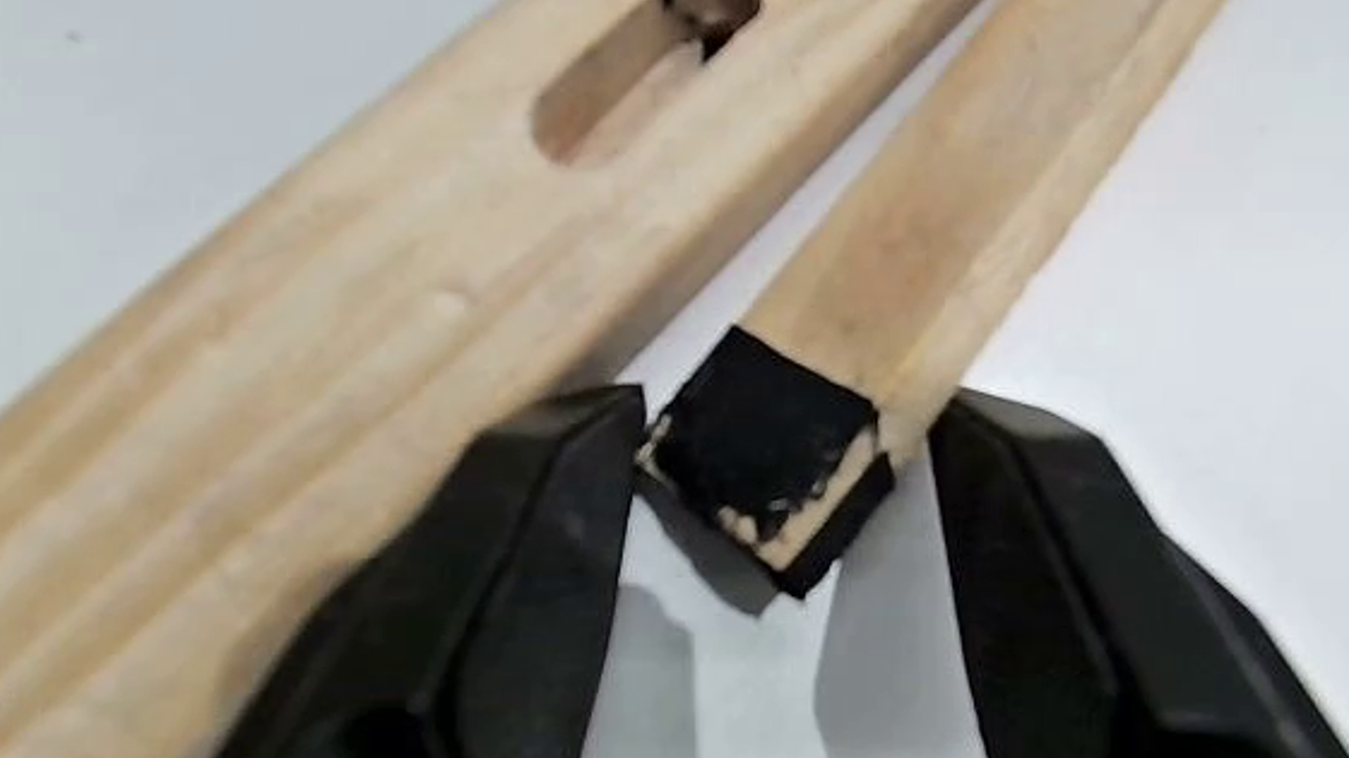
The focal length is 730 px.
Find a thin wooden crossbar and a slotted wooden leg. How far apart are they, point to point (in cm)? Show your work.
Thin wooden crossbar: at (994, 179), depth: about 9.9 cm
Slotted wooden leg: at (467, 229), depth: about 9.2 cm
Gap in the image plane: about 6.9 cm
Depth gap = 9.9 - 9.2 = 0.7 cm
Total distance = sqrt(gap in the image plane^2 + depth gap^2) = sqrt(6.9^2 + 0.7^2) = 6.9 cm
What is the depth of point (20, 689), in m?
0.076
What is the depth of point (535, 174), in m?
0.095
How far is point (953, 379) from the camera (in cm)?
9.4
